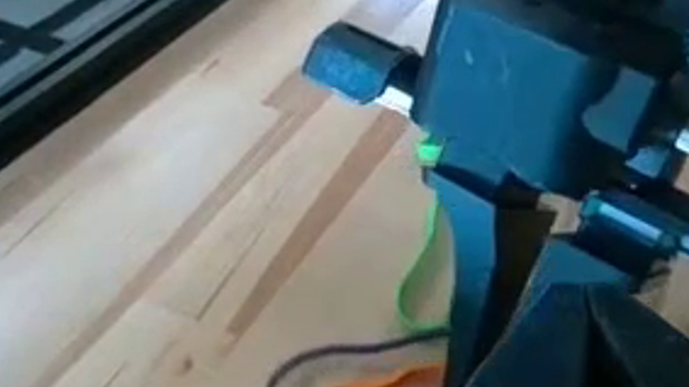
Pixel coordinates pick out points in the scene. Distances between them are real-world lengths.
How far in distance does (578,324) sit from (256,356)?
0.680 feet

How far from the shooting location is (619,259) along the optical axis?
0.206 metres

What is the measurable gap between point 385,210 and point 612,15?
0.160 meters

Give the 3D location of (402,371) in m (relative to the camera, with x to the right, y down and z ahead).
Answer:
(0.021, 0.060, 0.269)

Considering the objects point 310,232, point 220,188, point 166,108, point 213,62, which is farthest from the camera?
point 213,62

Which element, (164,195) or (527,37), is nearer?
(527,37)

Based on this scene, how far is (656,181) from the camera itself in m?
0.210

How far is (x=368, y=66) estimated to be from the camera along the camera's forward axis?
0.243m

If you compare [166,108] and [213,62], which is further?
[213,62]

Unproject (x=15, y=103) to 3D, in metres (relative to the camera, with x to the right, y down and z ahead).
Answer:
(-0.136, -0.039, 0.372)

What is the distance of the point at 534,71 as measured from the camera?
16.3cm

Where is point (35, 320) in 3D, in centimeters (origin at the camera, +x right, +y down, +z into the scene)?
(-10.4, 4.4, 30.3)

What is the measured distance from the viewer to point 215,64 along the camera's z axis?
0.415 meters

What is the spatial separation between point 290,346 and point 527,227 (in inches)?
3.78

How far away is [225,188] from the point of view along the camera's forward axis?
1.134 ft

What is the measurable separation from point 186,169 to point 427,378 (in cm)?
14.9

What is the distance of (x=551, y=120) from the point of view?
0.537ft

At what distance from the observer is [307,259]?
31.2 cm

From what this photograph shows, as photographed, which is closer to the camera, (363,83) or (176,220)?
(363,83)

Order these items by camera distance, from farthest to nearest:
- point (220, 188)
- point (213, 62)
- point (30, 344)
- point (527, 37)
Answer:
1. point (213, 62)
2. point (220, 188)
3. point (30, 344)
4. point (527, 37)

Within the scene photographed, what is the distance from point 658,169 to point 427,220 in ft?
0.419

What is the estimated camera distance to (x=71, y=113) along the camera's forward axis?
0.389 m

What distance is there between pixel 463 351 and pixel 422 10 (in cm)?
25.3
